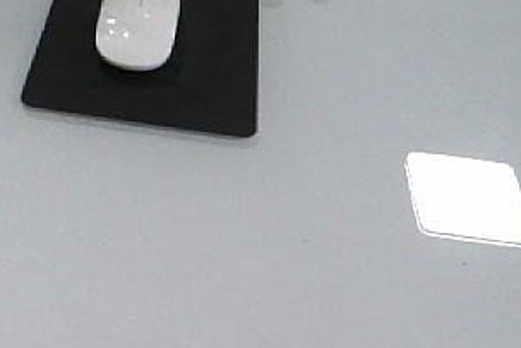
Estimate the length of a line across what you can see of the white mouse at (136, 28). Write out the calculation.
Physical span ~ 5.7 cm
Endpoints: (96, 23), (175, 33)
Span in pixels = sqrt((175 - 96)**2 + (33 - 23)**2) = 80 px
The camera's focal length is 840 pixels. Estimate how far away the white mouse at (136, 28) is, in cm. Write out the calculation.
Distance from the camera = focal length * physical span / span in pixels = 840 * 5.7 / 80 = 59.9 cm
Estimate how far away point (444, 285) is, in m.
0.499
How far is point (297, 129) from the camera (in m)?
0.589
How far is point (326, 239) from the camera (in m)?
0.516
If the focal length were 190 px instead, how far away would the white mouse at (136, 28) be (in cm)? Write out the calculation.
Distance from the camera = focal length * physical span / span in pixels = 190 * 5.7 / 80 = 13.5 cm
